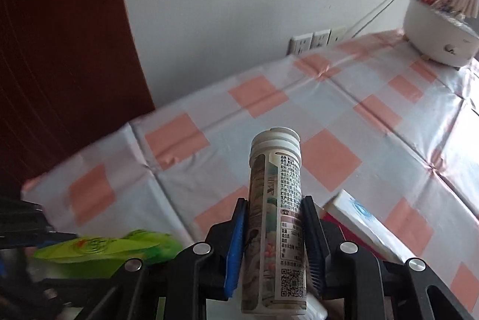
<question>After exchanging the two side halves of this picture, would the right half contain the part of the white pot at (x=440, y=36)?</question>
<answer>no</answer>
<question>Would a gripper starting at the right edge of the image have less or more risk of hitting the white pot at (x=440, y=36) than one at the left edge?</question>
<answer>more</answer>
